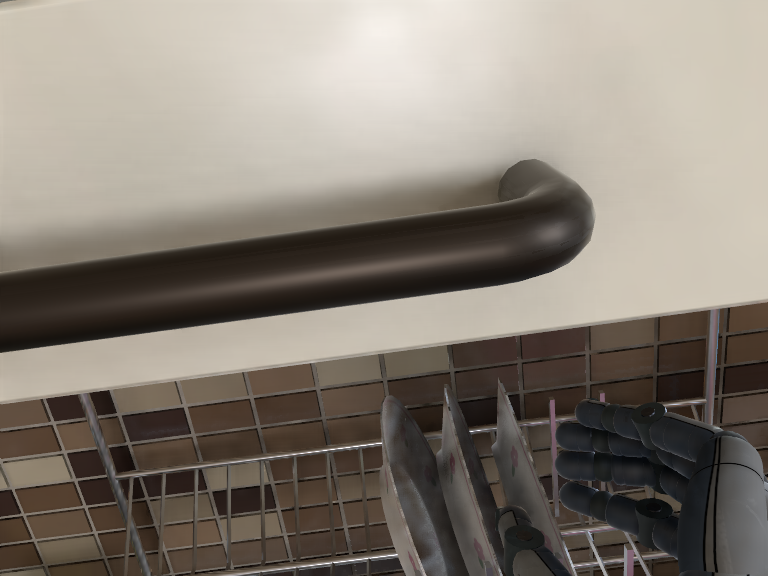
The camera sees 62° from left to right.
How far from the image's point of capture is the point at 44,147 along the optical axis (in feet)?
0.362

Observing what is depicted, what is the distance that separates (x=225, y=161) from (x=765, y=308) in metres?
0.504

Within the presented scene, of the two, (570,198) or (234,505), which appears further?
(234,505)

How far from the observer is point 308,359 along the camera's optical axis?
127mm

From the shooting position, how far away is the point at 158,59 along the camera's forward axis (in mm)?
106

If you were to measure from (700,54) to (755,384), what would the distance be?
496mm

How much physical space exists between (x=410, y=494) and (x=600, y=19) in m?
0.344

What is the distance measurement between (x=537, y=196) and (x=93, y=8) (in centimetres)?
7.7

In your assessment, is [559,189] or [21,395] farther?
[21,395]

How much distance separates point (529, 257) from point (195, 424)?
481 millimetres

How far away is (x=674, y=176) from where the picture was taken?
0.379 ft

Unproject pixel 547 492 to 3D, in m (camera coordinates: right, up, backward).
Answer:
(0.143, -0.179, -0.553)

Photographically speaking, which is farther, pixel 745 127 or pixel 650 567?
pixel 650 567

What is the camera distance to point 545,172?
102mm

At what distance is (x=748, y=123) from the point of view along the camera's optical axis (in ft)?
0.368

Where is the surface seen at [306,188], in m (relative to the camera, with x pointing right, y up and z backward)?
(-0.014, 0.018, -0.114)

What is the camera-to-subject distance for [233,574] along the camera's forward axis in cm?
45.4

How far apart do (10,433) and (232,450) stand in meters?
0.179

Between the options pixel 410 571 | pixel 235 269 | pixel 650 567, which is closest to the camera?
pixel 235 269

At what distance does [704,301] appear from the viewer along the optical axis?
0.409 feet

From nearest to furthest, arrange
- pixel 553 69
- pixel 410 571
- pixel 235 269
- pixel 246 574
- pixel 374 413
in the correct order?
pixel 235 269 → pixel 553 69 → pixel 410 571 → pixel 246 574 → pixel 374 413

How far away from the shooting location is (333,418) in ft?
1.711

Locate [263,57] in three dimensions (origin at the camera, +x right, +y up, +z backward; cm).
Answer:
(-2.0, 3.9, -10.6)
